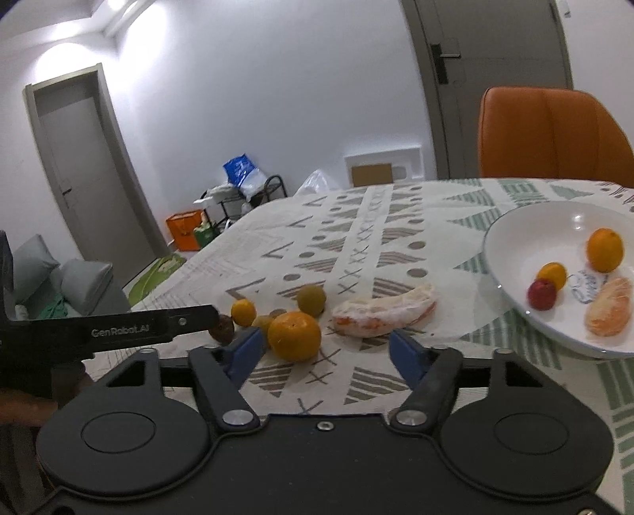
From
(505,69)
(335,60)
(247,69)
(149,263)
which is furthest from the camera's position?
(149,263)

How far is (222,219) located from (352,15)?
1.793m

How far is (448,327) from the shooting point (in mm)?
204

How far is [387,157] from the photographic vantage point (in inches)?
63.31

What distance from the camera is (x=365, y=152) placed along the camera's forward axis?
1663 mm

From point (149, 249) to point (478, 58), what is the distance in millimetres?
3020

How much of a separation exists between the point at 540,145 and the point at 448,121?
98.5 cm

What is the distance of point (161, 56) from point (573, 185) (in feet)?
8.579

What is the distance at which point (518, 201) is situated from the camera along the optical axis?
0.332m

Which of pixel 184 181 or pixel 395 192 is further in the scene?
pixel 184 181

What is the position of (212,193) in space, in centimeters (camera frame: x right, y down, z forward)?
(-79.6, -47.9, 193.9)

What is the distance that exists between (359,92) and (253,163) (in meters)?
0.895

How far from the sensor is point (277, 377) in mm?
207

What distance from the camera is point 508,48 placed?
39.84 inches

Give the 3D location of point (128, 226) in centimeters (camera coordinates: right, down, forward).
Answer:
(-182.4, -32.2, 228.5)

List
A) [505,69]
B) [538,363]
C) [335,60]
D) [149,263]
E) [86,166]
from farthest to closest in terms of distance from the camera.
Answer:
[149,263], [86,166], [335,60], [505,69], [538,363]

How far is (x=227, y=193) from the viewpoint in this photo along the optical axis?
1971 millimetres

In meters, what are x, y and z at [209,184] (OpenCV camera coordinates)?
(-0.931, -0.621, 2.184)

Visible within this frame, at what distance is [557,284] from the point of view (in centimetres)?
17.8

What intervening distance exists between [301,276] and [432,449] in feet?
0.869

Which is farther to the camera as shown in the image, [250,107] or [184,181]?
[184,181]

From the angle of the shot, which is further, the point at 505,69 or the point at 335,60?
the point at 335,60

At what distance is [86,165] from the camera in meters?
1.810
